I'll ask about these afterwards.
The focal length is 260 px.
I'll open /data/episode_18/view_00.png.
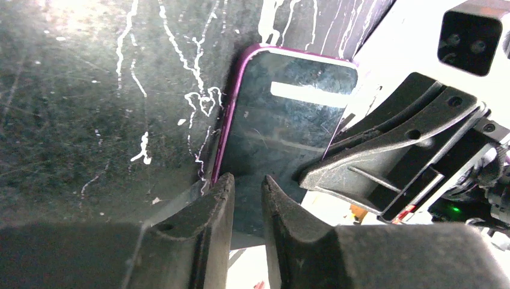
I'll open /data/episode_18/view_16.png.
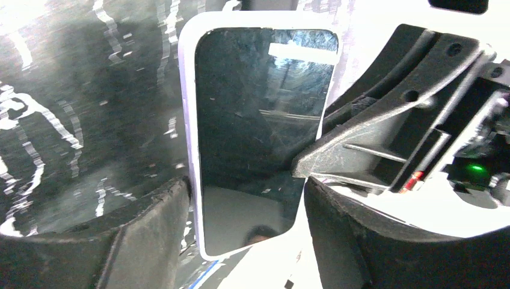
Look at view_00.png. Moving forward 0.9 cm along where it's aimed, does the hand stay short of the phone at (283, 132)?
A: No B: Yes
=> B
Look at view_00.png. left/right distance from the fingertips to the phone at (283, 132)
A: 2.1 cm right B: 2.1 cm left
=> A
